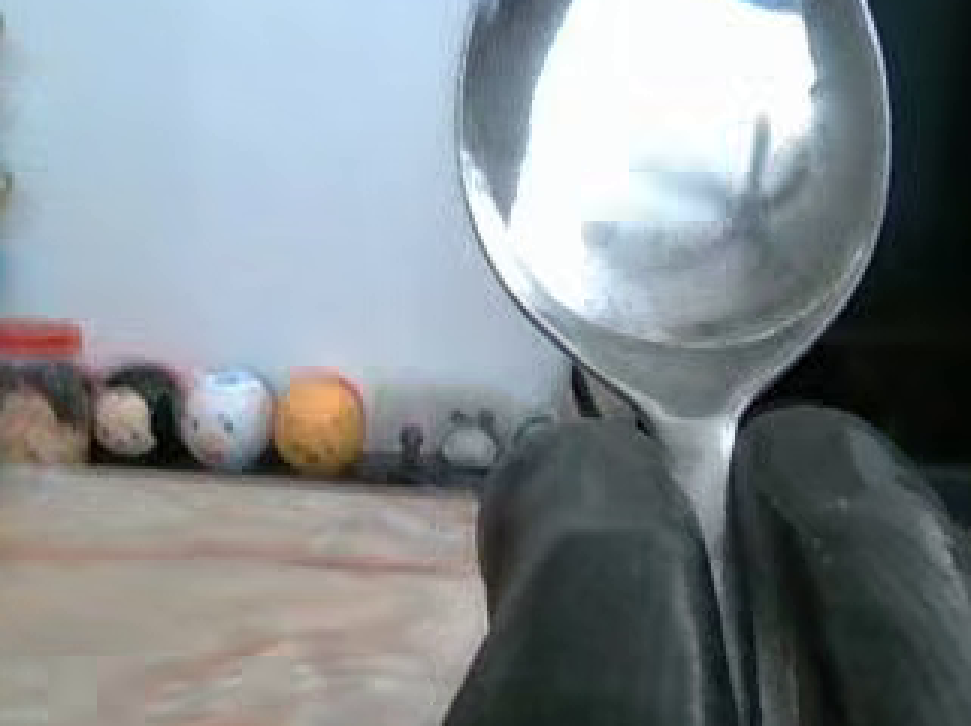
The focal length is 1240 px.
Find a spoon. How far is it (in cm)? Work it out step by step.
Position in the image: (670, 74)
Endpoints: (460, 174), (849, 298)
Span in the image = sqrt((849 - 460)^2 + (298 - 174)^2) = 408 px
Actual span: about 3.7 cm
Depth = focal length * actual span / span in the image = 1240 * 3.7 / 408 = 11.2 cm
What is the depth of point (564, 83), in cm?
11.2
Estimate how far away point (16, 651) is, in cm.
52.6
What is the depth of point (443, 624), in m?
0.599
